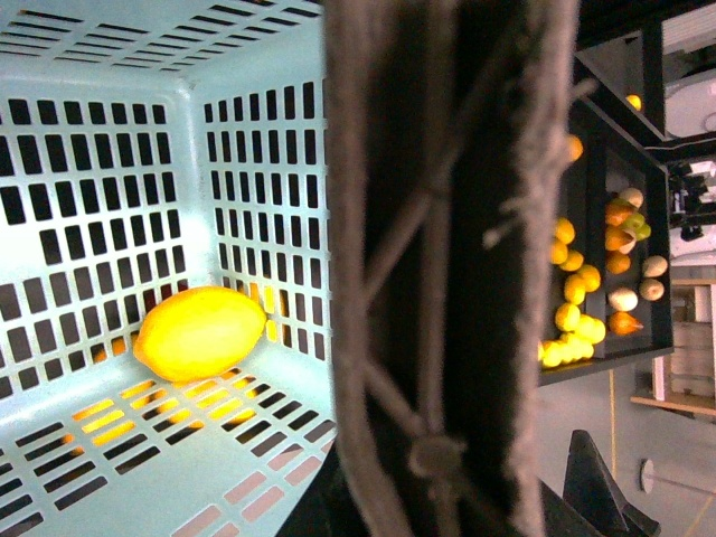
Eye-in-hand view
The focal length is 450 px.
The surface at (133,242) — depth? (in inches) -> 11.8
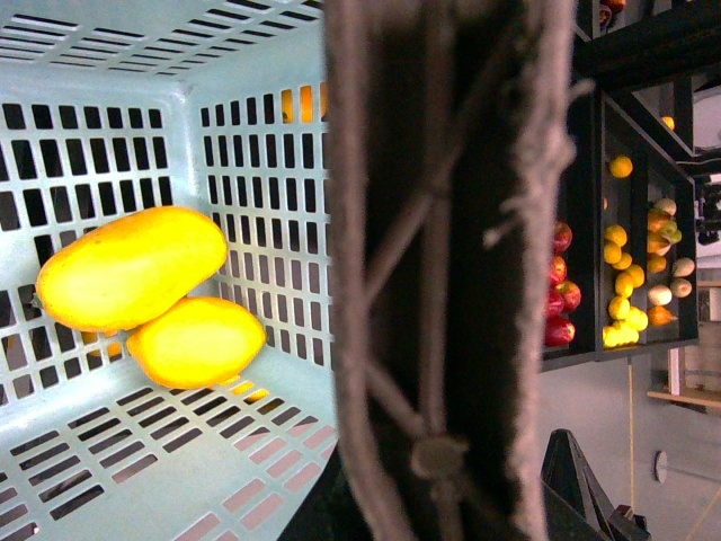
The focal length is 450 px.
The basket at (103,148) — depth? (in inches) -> 11.0
